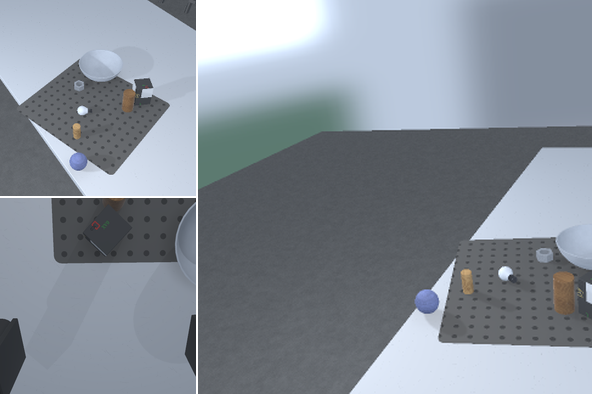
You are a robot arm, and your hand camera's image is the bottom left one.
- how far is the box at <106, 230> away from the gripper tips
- Approximately 29.3 cm.
